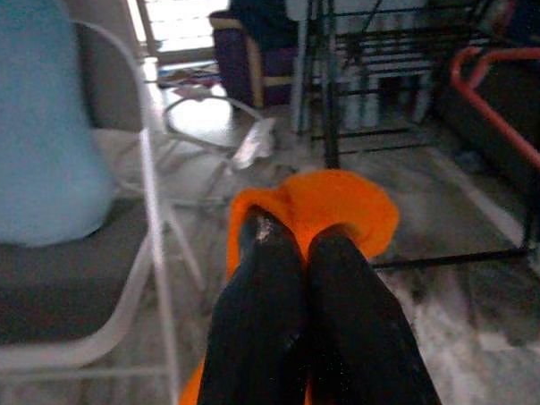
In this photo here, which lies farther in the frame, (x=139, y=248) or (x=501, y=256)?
(x=501, y=256)

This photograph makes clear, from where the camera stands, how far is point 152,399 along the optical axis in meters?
0.779

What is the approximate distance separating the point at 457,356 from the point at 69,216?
854mm

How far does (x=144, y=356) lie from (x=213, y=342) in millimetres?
908

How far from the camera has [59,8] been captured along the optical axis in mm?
511

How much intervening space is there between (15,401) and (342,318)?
3.343 feet

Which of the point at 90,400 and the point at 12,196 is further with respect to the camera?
the point at 90,400

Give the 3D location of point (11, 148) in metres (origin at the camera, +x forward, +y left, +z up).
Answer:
(0.533, 0.382, 0.079)

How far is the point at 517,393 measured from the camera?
75.0 centimetres

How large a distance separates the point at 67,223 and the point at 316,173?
0.603 meters

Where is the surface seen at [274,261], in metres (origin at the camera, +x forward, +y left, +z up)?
(0.070, -0.001, -0.011)

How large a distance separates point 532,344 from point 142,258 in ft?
2.910

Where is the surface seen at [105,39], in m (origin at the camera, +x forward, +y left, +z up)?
(0.571, 0.259, 0.257)

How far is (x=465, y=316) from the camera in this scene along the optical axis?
2.931 ft

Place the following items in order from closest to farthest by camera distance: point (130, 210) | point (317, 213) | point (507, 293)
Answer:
point (317, 213), point (130, 210), point (507, 293)

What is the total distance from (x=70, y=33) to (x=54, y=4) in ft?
0.132

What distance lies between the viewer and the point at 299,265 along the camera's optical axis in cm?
7.4

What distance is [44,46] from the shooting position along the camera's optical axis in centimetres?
49.9

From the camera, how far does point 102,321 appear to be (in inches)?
19.22

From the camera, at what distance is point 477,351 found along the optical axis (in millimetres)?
823

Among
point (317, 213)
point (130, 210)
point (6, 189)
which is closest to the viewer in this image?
point (317, 213)

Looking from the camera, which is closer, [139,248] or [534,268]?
[139,248]

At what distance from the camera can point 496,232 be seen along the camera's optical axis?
43.06 inches
